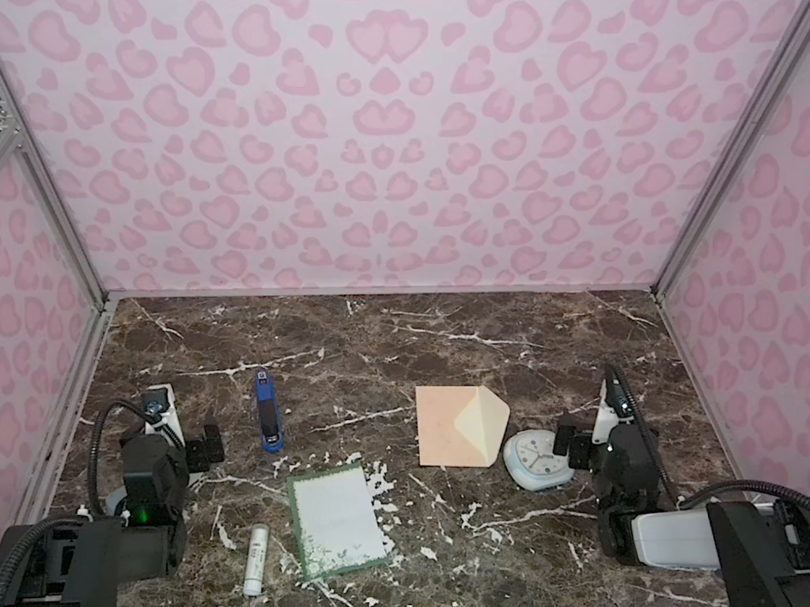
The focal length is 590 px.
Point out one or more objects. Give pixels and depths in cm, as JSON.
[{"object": "white glue stick", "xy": [255, 570], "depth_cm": 84.9}]
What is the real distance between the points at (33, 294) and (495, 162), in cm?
85.4
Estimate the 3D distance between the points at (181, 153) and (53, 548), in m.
0.72
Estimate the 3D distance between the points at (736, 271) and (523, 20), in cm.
58.3
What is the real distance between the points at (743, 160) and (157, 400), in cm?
102.1
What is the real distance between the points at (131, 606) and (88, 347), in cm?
55.2
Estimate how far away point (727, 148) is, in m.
1.01
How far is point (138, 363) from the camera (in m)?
1.12
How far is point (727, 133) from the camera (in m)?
1.00
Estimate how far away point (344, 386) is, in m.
1.09
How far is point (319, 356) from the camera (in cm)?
113.1
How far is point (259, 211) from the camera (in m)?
1.12
